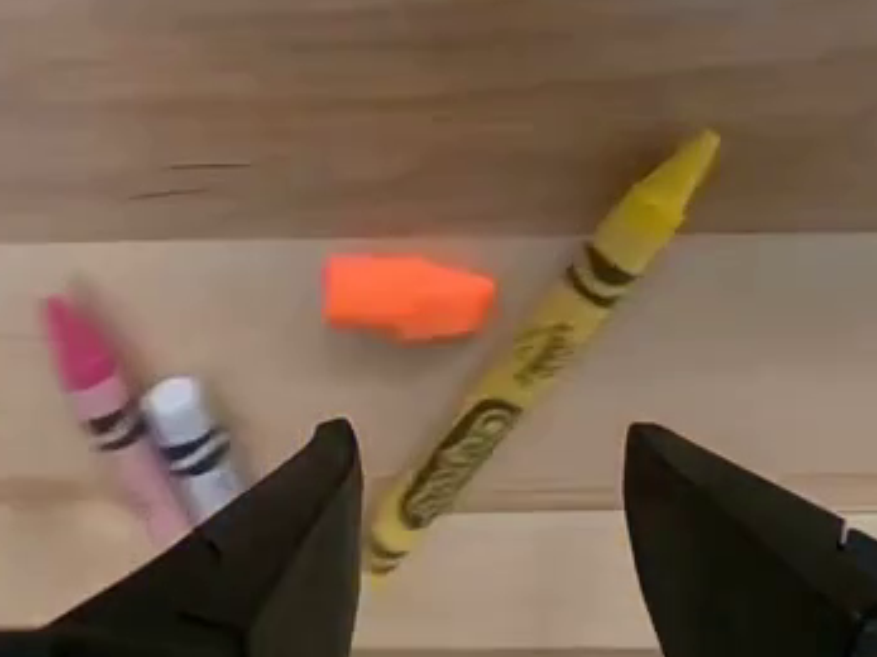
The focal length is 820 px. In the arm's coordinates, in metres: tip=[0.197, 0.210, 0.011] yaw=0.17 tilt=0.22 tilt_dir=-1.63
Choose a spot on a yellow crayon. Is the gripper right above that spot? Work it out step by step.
Yellow crayon: at (534, 360)
Spot straight below the gripper: (503, 380)
Gap right in the picture ≈ 0.005 m
Gap up in the picture ≈ 0.004 m
Picture right, in the arm's axes = (cos(yaw), sin(yaw)) = (cos(0.17), sin(0.17)) = (0.986, 0.169)
Picture up, in the arm's axes = (-sin(yaw), cos(yaw)) = (-0.169, 0.986)
Move = gap right · picture right + gap up · picture up = 0.005 · (0.986, 0.169) + 0.004 · (-0.169, 0.986) = (0.004, 0.005) m
Target = tip + move = (0.197, 0.210) + (0.004, 0.005) = (0.201, 0.215) m
Distance to move = √(0.004² + 0.005²) = 0.006 m
Lined up (within 0.02 m)? 0.006 < 0.02, so yes
